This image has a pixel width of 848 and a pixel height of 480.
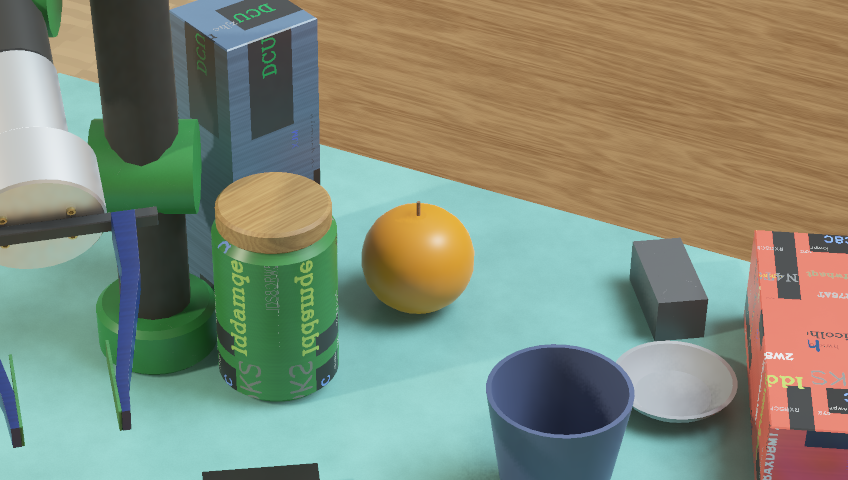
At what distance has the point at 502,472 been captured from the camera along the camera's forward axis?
3.811ft

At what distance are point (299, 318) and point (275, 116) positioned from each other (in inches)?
5.28

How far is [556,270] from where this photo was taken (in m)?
1.38

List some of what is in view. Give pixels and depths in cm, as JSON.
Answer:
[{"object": "bowl", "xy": [678, 380], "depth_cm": 127.8}, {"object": "jar", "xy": [276, 286], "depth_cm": 120.3}]

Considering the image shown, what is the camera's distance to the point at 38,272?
4.500 ft

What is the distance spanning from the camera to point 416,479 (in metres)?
1.20

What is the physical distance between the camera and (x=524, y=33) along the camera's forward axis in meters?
1.79

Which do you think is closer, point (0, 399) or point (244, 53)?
point (0, 399)

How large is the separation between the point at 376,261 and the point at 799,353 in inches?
11.09

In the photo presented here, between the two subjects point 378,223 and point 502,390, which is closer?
point 502,390

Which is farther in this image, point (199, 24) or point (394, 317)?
point (394, 317)

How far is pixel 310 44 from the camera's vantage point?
1.26m

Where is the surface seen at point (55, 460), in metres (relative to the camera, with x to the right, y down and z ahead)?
(-0.222, 0.133, 1.214)

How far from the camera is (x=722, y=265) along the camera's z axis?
1389mm

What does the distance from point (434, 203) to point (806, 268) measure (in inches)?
11.73

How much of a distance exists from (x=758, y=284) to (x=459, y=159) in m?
0.68

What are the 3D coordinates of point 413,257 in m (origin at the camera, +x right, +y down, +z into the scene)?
(-0.007, 0.011, 1.295)

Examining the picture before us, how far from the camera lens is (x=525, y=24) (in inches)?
70.41
